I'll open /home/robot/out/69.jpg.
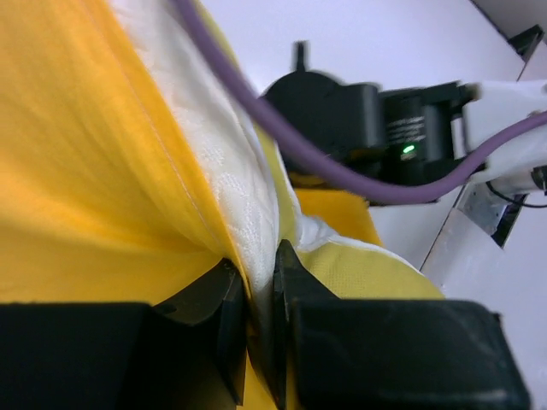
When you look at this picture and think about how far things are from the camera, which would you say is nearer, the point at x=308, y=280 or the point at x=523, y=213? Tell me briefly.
The point at x=308, y=280, it seems.
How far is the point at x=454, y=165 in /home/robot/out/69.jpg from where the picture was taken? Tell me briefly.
Roughly 20.9 cm from the viewpoint.
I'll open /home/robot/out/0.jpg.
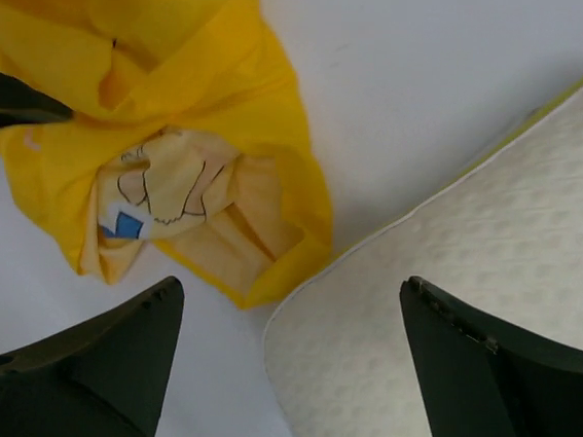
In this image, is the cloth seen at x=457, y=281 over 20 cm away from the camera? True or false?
true
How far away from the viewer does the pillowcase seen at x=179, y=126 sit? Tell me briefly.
32.2 cm, roughly.
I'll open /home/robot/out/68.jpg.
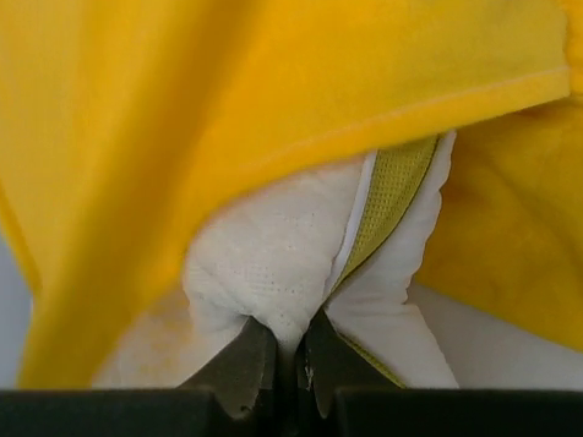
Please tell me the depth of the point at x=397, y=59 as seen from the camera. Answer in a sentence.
I'd say 10.6 cm.
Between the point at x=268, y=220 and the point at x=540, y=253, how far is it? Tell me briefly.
11.0 cm
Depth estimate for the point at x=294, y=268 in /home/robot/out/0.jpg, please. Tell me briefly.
Roughly 32.8 cm from the viewpoint.
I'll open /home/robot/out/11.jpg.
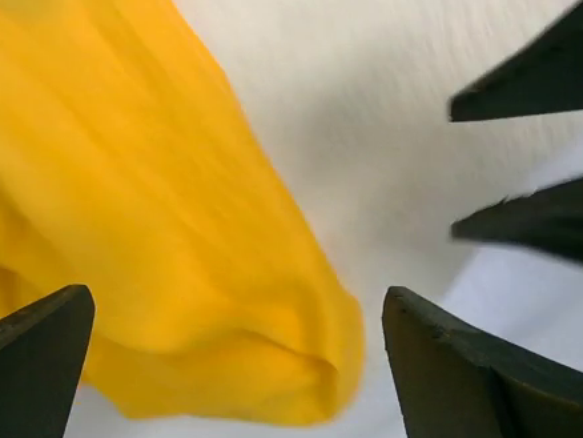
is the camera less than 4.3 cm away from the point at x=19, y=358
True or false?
false
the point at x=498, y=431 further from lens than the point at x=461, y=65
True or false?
false
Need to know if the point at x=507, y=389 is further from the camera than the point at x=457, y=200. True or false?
false
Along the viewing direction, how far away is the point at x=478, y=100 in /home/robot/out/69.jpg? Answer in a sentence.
Its depth is about 20.7 cm.
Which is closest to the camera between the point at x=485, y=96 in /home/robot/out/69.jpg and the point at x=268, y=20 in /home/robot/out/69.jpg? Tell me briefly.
The point at x=485, y=96 in /home/robot/out/69.jpg, I think.
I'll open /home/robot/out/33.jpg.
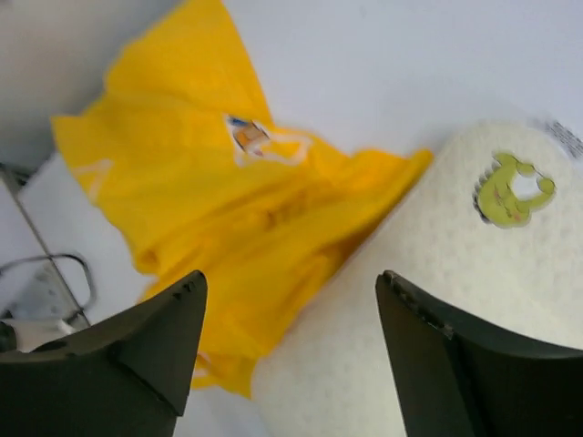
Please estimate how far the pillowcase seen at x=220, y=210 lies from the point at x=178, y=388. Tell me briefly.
About 28.9 cm.
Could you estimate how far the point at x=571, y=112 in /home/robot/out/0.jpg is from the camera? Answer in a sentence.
The point at x=571, y=112 in /home/robot/out/0.jpg sits about 27.2 cm away.
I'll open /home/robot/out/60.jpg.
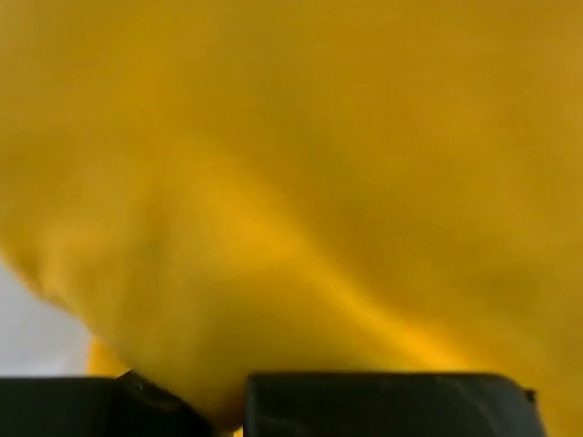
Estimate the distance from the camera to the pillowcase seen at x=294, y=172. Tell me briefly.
Looks like 11.2 cm.
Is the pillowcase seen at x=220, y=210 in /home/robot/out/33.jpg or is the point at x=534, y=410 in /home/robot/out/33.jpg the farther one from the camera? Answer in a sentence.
My answer is the pillowcase seen at x=220, y=210 in /home/robot/out/33.jpg.
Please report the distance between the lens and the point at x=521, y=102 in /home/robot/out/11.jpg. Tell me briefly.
21.9 cm.
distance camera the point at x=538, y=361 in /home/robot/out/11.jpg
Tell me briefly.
Close to 9.1 cm.
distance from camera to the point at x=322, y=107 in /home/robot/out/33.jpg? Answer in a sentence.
The camera is 44.1 cm from the point at x=322, y=107 in /home/robot/out/33.jpg.
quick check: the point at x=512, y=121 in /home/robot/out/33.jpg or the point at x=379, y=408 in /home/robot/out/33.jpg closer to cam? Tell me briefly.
the point at x=379, y=408 in /home/robot/out/33.jpg
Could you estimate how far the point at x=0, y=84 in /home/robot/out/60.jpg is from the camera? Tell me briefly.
Approximately 10.3 cm.
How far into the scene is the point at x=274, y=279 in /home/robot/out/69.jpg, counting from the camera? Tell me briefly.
Roughly 10.3 cm from the viewpoint.
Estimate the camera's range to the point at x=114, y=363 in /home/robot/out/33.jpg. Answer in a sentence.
That's 7.2 cm.
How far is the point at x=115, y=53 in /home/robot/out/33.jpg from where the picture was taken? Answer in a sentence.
It's about 61.0 cm away.
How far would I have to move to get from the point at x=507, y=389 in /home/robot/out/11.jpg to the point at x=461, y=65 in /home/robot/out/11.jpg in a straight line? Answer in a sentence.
They're about 25.8 cm apart.
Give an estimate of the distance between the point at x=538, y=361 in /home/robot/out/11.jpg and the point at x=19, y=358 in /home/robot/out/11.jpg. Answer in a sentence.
I'd say 9.8 cm.
